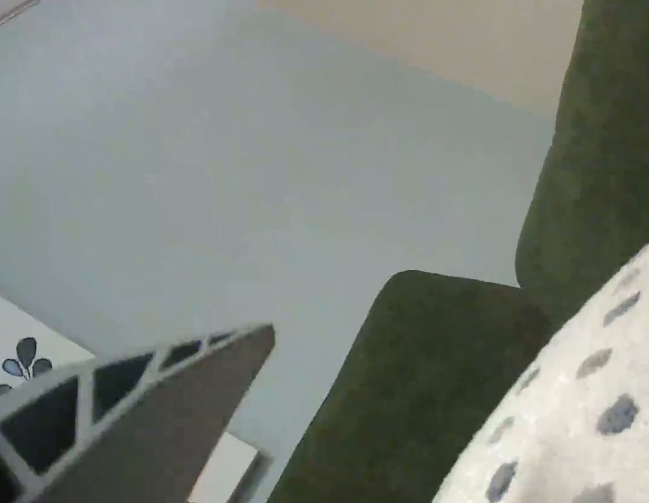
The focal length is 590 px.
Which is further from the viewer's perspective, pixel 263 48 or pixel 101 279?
pixel 263 48

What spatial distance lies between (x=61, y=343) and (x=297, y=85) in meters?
0.921

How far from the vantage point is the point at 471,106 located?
1.707 meters

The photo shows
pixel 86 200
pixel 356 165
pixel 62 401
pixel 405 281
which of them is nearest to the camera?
pixel 62 401

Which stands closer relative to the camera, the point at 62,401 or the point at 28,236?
the point at 62,401

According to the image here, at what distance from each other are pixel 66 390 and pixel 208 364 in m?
0.022

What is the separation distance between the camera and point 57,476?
0.075 metres

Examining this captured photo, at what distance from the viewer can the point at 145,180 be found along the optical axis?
1454 millimetres

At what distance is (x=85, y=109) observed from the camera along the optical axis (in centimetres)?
158.2

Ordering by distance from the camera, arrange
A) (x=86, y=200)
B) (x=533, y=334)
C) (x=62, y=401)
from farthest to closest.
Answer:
(x=86, y=200)
(x=533, y=334)
(x=62, y=401)

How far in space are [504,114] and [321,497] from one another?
1.318 meters

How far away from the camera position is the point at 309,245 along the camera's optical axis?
1.381 meters

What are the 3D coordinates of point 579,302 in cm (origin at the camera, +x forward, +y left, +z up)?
(60.4, -26.8, -6.2)

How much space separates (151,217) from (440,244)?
2.186 feet

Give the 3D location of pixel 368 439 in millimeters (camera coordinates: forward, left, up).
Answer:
(749, -50, -235)

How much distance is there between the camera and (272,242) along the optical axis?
4.521 feet

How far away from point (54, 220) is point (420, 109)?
983 mm

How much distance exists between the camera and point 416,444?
0.716m

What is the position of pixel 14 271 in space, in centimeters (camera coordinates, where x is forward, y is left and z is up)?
(128.6, 64.3, -4.7)

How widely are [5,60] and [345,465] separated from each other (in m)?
1.543

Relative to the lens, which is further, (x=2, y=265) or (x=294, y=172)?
(x=294, y=172)

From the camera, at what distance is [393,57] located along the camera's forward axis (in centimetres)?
181.7

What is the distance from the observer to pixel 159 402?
92 millimetres
